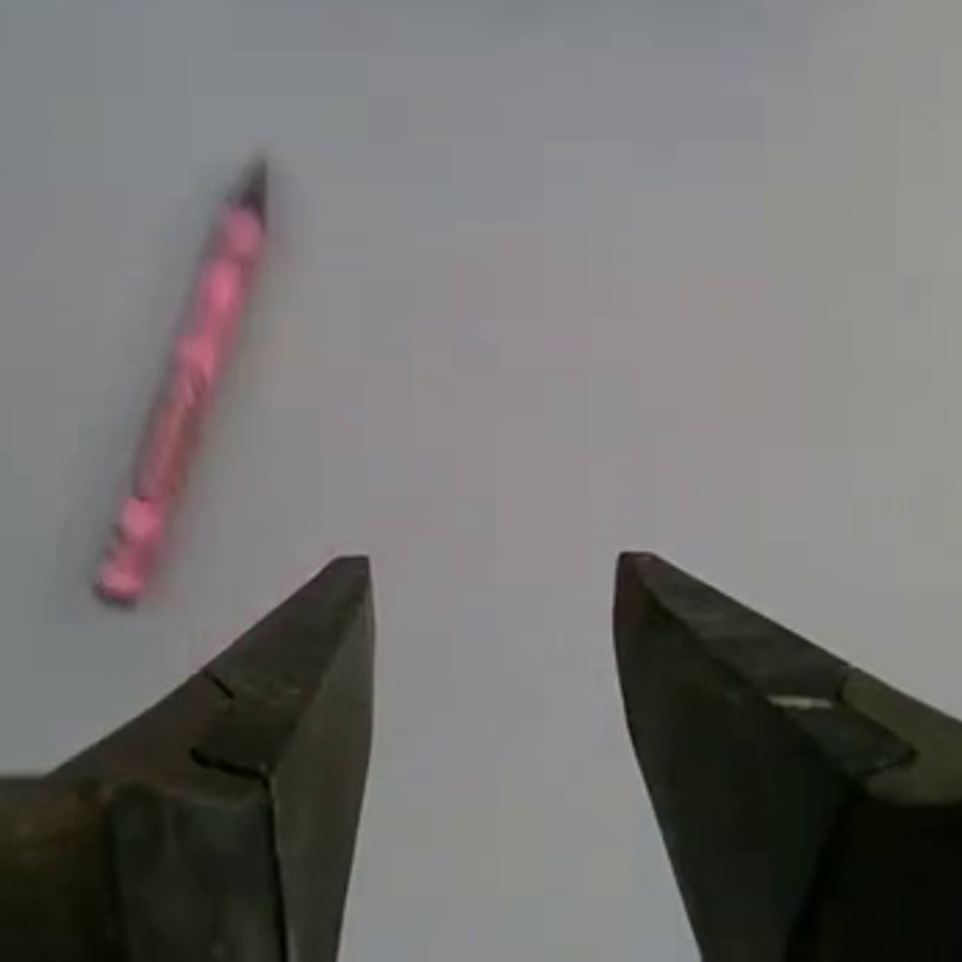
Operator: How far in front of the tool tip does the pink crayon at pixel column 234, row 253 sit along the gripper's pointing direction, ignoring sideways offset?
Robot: 88 millimeters
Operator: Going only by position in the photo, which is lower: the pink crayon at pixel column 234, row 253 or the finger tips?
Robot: the finger tips
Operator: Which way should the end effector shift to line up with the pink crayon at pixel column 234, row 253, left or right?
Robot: left
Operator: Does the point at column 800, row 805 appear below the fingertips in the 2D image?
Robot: yes
